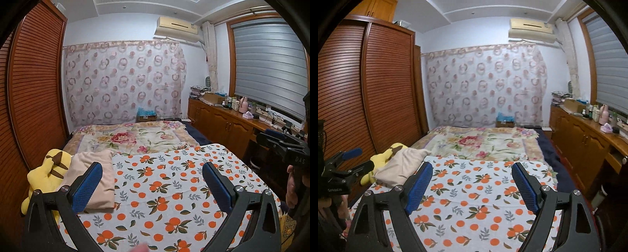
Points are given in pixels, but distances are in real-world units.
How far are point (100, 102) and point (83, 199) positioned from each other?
7.099 feet

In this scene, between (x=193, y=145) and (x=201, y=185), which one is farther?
(x=193, y=145)

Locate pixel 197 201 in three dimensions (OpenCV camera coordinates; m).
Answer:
(0.124, 0.197, 0.272)

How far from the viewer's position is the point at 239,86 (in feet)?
5.000

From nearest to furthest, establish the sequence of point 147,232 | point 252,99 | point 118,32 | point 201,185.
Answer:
point 147,232
point 201,185
point 252,99
point 118,32

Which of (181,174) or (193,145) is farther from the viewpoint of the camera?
(193,145)

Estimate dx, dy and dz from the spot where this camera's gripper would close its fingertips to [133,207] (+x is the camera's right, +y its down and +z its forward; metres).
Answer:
(-0.047, 0.165, 0.128)

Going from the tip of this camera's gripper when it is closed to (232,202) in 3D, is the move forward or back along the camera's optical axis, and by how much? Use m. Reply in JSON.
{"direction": "back", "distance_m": 0.076}

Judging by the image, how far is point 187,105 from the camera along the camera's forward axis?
238.4cm

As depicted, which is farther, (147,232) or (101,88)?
(101,88)

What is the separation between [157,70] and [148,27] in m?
0.916

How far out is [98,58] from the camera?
165.0 centimetres

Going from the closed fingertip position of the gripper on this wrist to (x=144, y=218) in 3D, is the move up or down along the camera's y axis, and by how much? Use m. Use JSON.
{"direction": "down", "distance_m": 0.179}

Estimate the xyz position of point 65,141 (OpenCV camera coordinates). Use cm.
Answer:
(-96.3, 12.4, 107.1)

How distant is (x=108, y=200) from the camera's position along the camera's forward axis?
25.5 centimetres

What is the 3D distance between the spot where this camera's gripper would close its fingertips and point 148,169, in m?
0.285

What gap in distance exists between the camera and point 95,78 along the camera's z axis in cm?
177.8

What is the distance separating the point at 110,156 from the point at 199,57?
101.15 inches

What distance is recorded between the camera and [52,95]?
2.638 ft

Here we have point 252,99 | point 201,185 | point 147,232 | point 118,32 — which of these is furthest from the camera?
point 118,32

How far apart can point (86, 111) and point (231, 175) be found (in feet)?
7.462

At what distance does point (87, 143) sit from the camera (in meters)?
1.028

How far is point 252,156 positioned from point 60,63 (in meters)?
2.551

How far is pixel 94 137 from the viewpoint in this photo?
116.9 centimetres

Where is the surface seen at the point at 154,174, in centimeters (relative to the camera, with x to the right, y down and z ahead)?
(0.8, 14.7, 37.5)

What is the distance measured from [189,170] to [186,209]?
156 millimetres

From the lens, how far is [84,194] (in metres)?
0.070
